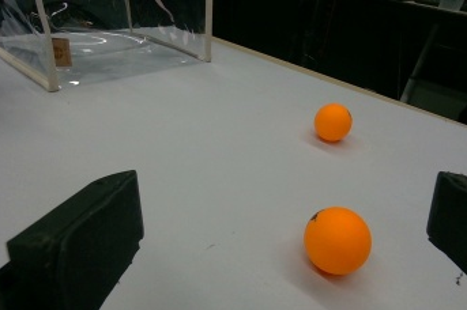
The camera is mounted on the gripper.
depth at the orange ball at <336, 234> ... 16.7 cm
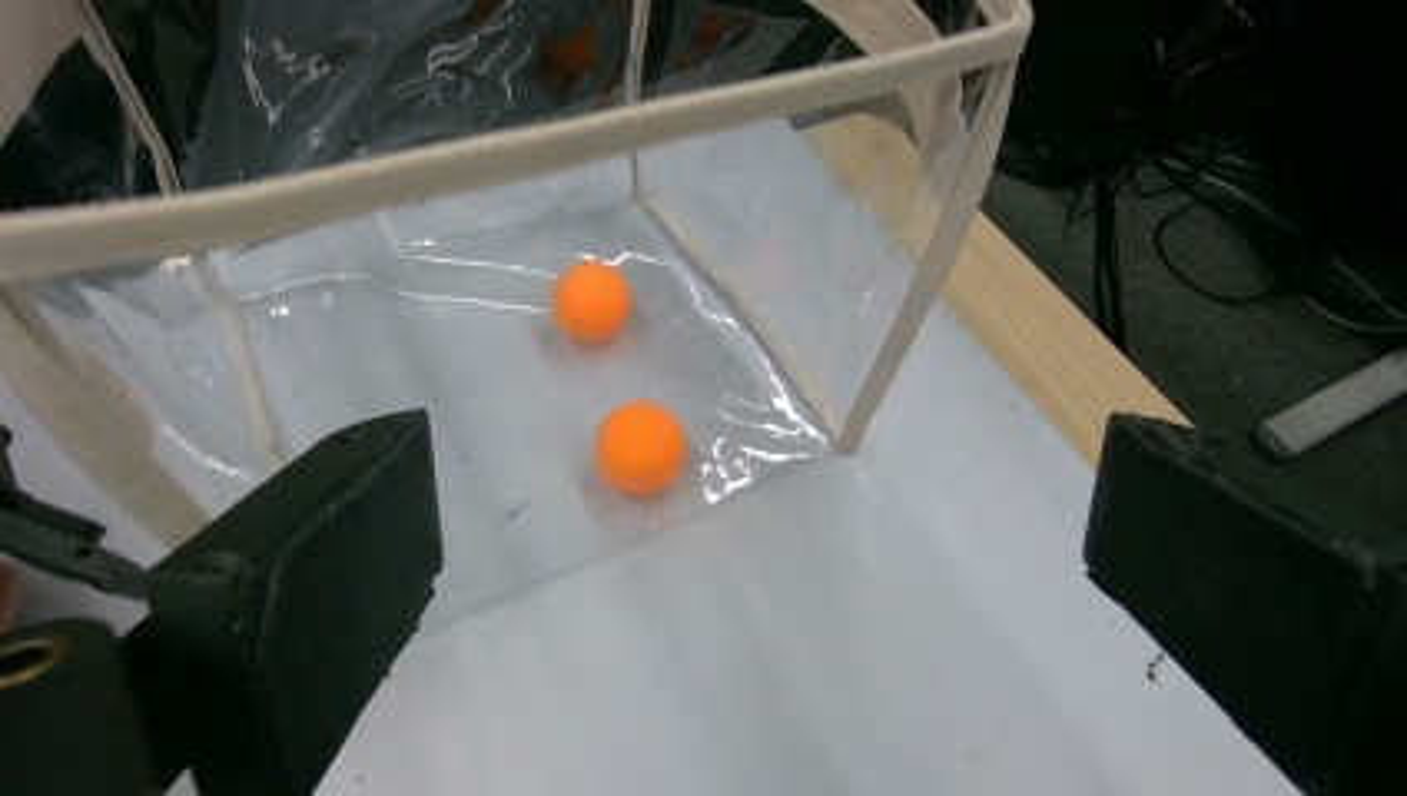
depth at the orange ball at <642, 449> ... 30.3 cm
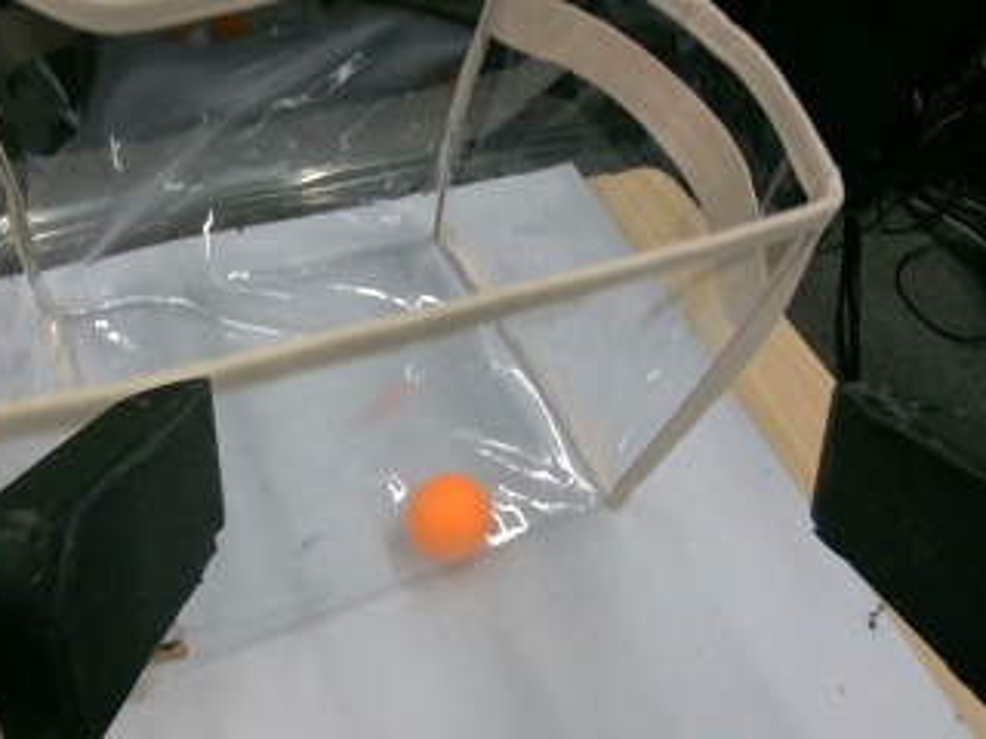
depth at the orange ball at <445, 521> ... 31.0 cm
